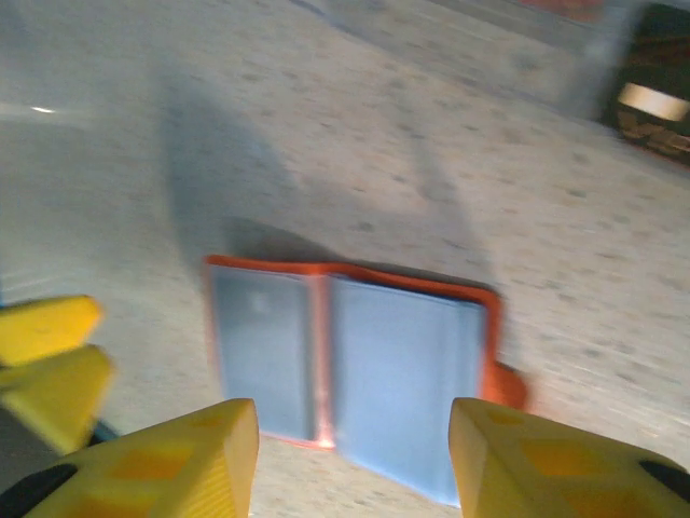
Which is farther away in this picture, point (599,409) or point (345,80)?
Point (345,80).
Does the camera see point (396,435) from a shorter distance than point (472,246)? Reply YES or NO.
NO.
Which is nearer in depth, point (232,160) or point (560,231)?
Point (560,231).
Give me the direct distance from point (599,409) to point (203,423). (Unit: millimetres) A rough figure will do.
~135 mm.
How far do you reckon point (560,231) is from point (396,435)? (Unit: millimetres) A rough figure will do.
~109 mm.
